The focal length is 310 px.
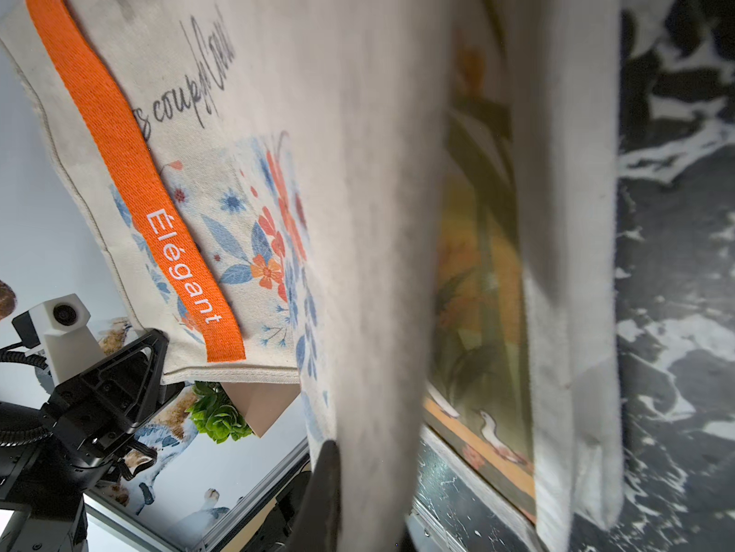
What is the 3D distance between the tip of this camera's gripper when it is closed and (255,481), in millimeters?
878

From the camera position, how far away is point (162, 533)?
2.138ft

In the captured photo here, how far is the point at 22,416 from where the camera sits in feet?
0.864

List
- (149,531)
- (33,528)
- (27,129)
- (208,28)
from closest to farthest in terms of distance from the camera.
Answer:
1. (208,28)
2. (33,528)
3. (27,129)
4. (149,531)

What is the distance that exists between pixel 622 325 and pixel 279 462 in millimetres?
928

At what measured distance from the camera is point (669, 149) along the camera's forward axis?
0.070 metres

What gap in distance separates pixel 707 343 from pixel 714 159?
0.045m

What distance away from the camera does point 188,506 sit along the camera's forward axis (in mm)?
677

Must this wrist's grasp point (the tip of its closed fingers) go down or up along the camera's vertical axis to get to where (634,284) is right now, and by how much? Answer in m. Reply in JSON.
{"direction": "up", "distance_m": 0.049}

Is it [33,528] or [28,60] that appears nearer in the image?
[28,60]

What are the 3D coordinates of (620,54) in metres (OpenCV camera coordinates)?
(0.054, -0.044, 0.068)

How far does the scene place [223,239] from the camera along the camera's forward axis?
210mm

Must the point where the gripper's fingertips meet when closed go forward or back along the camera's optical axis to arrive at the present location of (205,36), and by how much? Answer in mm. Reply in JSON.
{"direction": "forward", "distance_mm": 43}

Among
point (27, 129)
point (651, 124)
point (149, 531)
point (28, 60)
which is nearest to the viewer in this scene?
point (651, 124)

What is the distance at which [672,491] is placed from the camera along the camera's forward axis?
11.3cm

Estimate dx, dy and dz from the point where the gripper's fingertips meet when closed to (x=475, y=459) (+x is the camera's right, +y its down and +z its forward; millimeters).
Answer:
(58, 35, 64)

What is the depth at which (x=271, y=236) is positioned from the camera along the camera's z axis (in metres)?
0.201

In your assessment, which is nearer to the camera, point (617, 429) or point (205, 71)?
point (617, 429)

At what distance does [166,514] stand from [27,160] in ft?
2.217

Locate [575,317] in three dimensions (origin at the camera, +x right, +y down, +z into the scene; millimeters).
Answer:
(65, 12, 100)

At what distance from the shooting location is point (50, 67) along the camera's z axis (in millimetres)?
197

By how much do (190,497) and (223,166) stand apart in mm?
787

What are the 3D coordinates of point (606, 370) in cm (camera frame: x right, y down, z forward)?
(7.9, 2.9, 10.5)

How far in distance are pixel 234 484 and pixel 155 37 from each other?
0.870 m

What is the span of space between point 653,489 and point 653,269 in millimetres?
89

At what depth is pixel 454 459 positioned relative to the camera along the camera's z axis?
0.174 meters

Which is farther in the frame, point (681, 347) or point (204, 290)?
point (204, 290)
